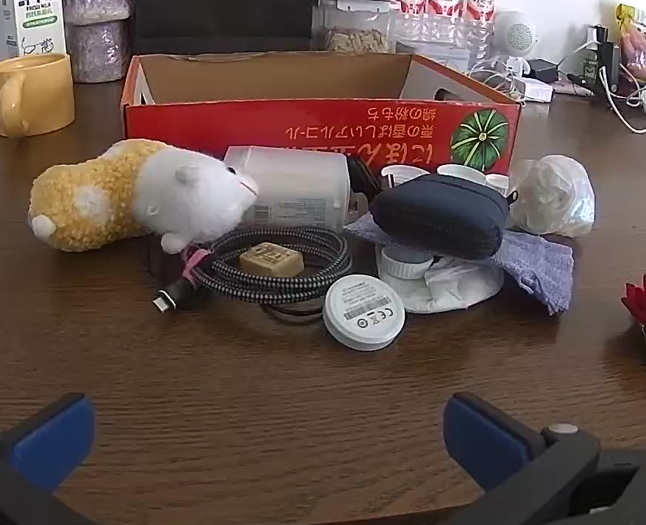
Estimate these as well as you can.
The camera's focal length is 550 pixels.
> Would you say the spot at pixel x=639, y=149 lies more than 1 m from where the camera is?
No.
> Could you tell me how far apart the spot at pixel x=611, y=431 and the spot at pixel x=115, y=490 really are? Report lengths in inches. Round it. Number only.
9
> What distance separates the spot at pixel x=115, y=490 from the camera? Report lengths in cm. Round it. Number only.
18
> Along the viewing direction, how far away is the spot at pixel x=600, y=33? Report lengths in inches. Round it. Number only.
35
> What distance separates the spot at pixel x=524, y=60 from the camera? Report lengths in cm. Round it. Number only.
87
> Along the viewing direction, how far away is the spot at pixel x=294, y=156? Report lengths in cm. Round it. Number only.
37
